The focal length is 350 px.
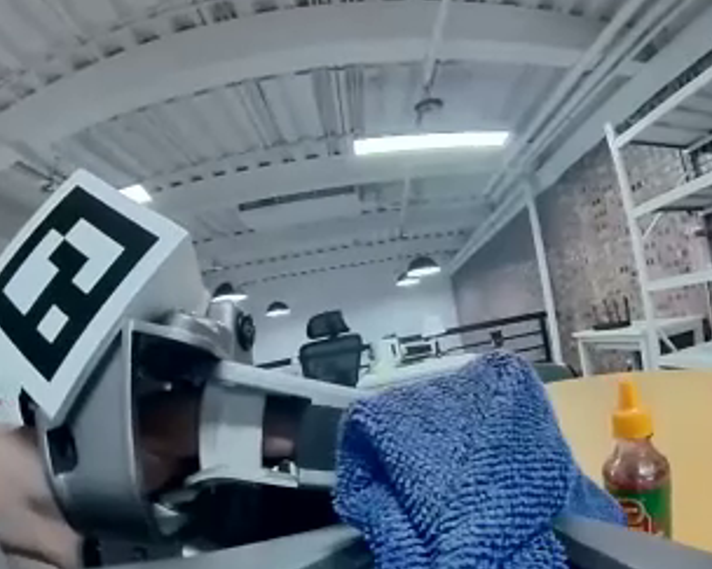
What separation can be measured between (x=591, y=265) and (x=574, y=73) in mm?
1718

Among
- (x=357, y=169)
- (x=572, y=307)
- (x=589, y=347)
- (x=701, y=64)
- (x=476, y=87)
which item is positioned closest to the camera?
(x=701, y=64)

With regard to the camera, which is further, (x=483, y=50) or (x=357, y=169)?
(x=357, y=169)

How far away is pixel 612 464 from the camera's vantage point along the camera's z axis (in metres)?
0.188

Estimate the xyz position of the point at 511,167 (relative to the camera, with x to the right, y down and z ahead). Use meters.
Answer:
(1.596, -1.317, 3.497)

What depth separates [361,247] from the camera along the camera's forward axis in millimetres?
5426

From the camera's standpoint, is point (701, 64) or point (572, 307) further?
point (572, 307)

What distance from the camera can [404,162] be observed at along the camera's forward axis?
3.649 meters

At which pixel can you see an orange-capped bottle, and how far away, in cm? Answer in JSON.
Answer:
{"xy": [638, 476], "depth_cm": 16.8}

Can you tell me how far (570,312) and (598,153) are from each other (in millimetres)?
1682

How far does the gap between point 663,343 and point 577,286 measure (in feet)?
5.557

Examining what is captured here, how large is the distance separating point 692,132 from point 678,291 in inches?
43.09

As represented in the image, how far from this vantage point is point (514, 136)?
10.537ft

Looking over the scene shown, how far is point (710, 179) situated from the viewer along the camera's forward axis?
972 mm

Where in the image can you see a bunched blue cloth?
(460,506)

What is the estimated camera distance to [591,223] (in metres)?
2.725

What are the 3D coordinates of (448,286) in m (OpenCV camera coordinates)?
(1.365, 0.018, 5.190)

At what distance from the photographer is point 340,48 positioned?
75.93 inches

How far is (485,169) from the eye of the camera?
11.809ft
